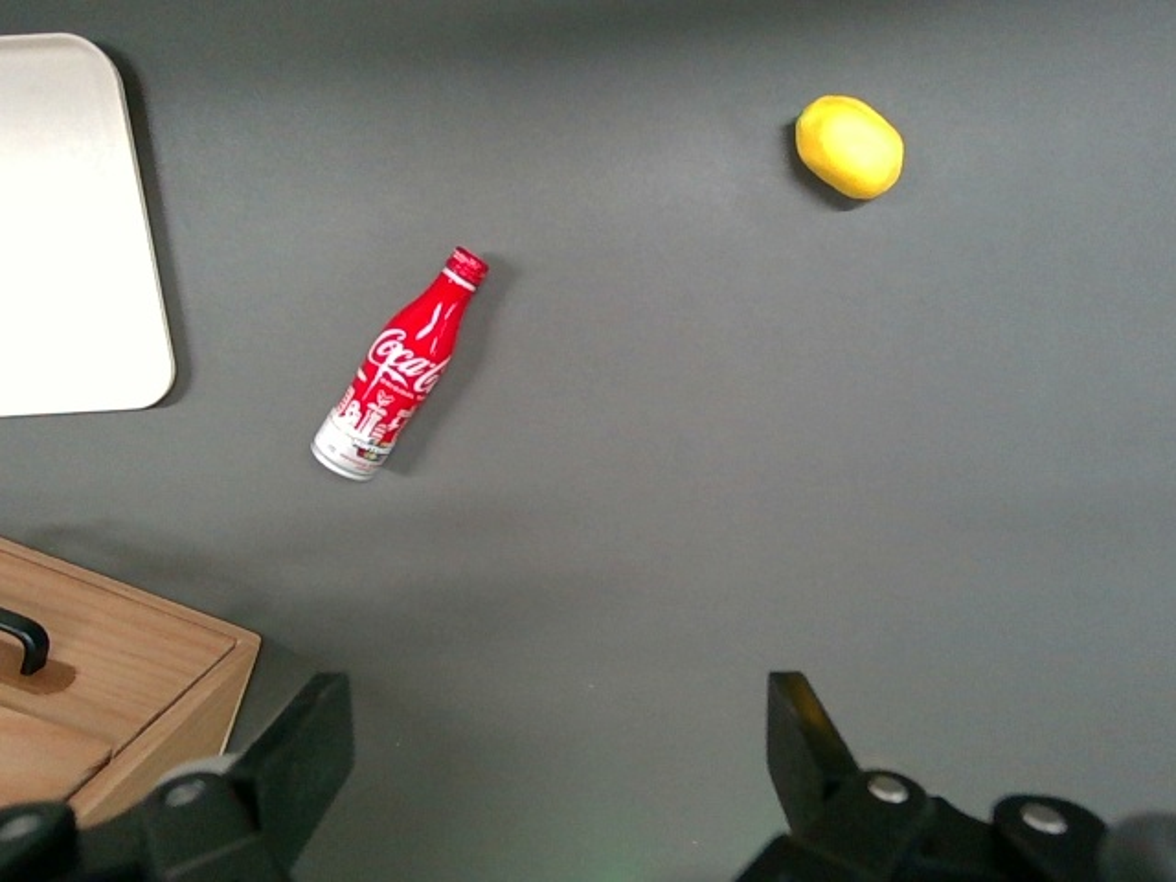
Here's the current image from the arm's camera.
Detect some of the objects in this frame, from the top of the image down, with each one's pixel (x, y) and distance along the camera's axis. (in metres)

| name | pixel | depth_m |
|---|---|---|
| yellow lemon | [846, 142] | 0.482 |
| white tray | [83, 326] | 0.546 |
| red coca-cola bottle | [414, 348] | 0.509 |
| wooden drawer box | [135, 686] | 0.503 |

